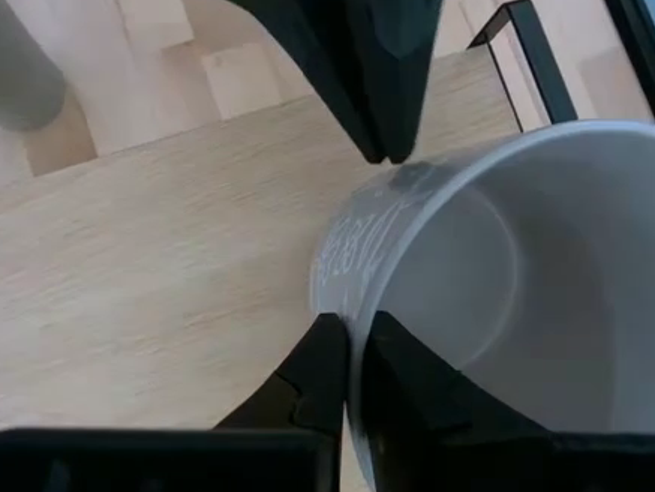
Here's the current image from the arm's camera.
Tell me how far into the scene the spot at 59,305 sits, measured from the camera.
In camera coordinates, the spot at 59,305 has a depth of 19.5 centimeters.
What's the distance from my viewpoint to the spot at 50,54?
The range from the camera to the spot at 50,54 is 35.1 centimeters.
Please compare the spot at 589,99 and the spot at 95,296 and say which is nearer to the camera.
Between the spot at 589,99 and the spot at 95,296, the lens is nearest to the spot at 95,296.
Which one is closer to the lens, the spot at 251,183 or the spot at 568,291, in this image?
Between the spot at 251,183 and the spot at 568,291, the one that comes first in depth is the spot at 568,291.
Report the depth value at the spot at 363,180.
In camera coordinates, the spot at 363,180 has a depth of 21.6 centimeters.
